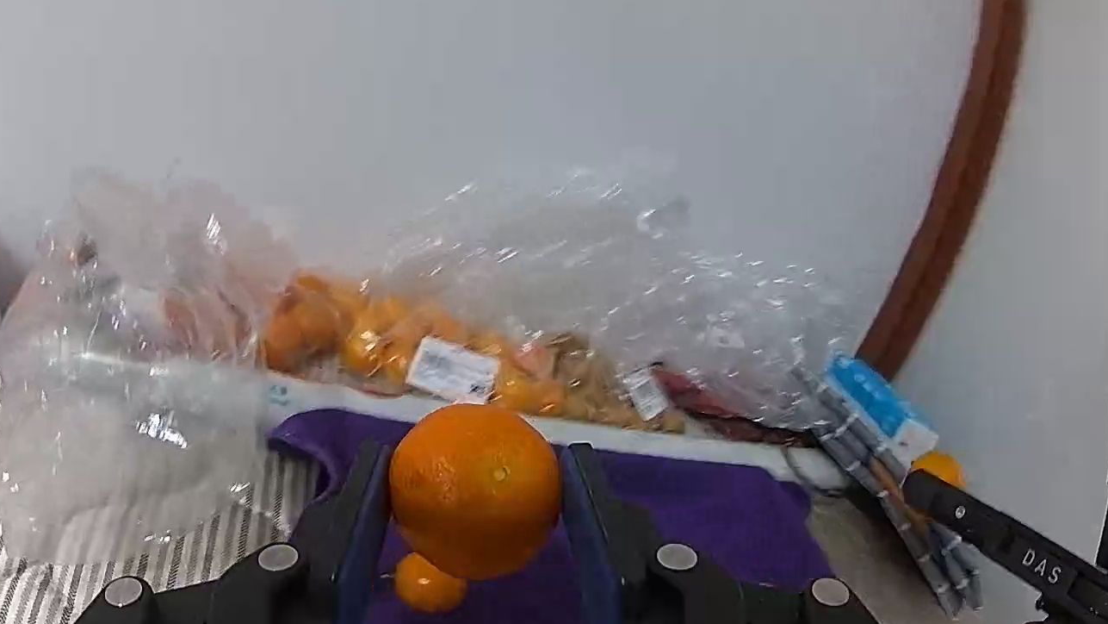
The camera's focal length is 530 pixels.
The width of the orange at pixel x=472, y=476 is 3.9 centimeters.
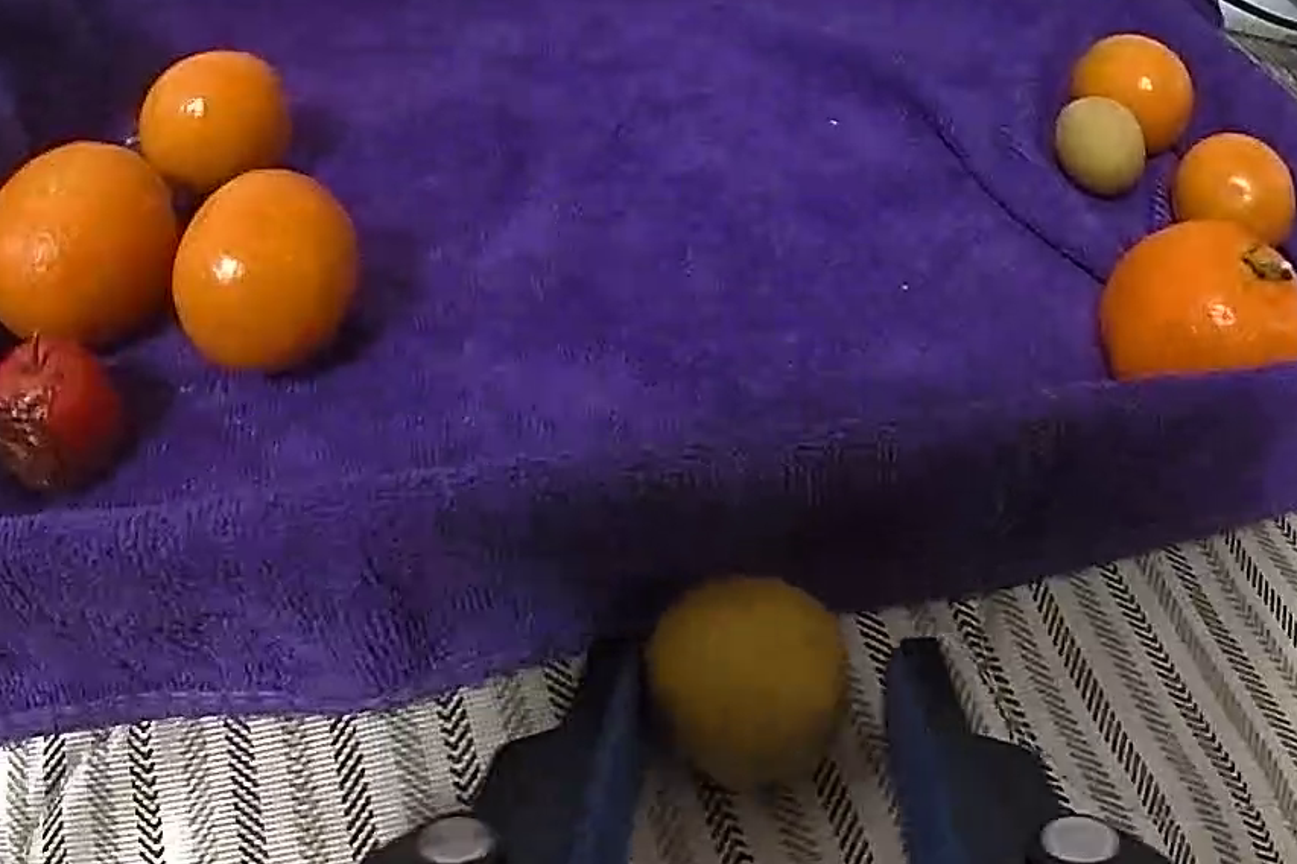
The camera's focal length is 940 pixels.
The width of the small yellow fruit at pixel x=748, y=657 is 2.4 centimeters.
